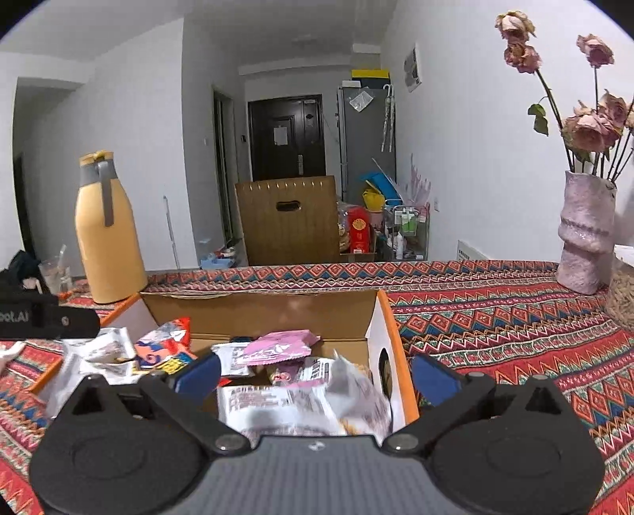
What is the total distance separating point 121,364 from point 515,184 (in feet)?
3.81

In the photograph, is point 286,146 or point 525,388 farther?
point 286,146

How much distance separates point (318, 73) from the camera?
12.225ft

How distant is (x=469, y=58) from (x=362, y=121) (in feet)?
5.84

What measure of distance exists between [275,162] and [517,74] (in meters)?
4.20

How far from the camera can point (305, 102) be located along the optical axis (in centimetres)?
398.6

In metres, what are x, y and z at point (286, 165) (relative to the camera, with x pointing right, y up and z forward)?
(-0.500, 1.924, 4.416)

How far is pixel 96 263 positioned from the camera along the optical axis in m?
0.47

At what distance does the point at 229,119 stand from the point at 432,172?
118.19 inches

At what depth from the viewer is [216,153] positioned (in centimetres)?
310.0

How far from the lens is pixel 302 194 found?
3.617ft

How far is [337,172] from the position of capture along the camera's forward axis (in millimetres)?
4446

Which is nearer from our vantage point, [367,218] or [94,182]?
[94,182]

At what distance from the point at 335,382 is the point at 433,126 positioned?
74.04 inches

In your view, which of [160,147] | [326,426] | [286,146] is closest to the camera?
[326,426]

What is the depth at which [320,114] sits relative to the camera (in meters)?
4.06

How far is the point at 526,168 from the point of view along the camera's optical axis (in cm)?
74.4

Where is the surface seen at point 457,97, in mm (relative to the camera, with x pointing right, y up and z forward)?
(703, 948, 1136)

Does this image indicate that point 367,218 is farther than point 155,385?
Yes

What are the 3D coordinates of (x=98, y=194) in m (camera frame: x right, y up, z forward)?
(-0.420, 0.175, 0.430)

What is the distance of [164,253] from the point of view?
8.767ft

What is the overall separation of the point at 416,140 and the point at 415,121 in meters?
0.16

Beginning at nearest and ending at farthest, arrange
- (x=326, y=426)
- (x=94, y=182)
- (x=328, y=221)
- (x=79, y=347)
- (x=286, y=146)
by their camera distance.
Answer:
(x=326, y=426)
(x=79, y=347)
(x=94, y=182)
(x=328, y=221)
(x=286, y=146)
